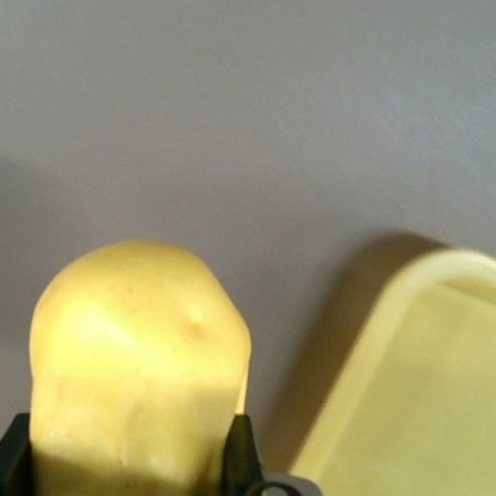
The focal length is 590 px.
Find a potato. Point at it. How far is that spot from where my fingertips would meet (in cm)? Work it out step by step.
Where the fingertips would meet: at (132, 471), depth ≈ 16.4 cm
Potato: at (139, 340), depth ≈ 13.7 cm
Forward = object depth - fingertip depth = 13.7 - 16.4 = -2.7 cm
Right of the fingertips ≈ 0.3 cm
Down from the fingertips ≈ -4.1 cm
Total distance = √(forward² + right² + down²) = √((-2.7)² + 0.3² + (-4.1)²) = 4.9 cm
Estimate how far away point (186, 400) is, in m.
0.14
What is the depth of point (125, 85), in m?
0.28
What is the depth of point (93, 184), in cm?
29.2
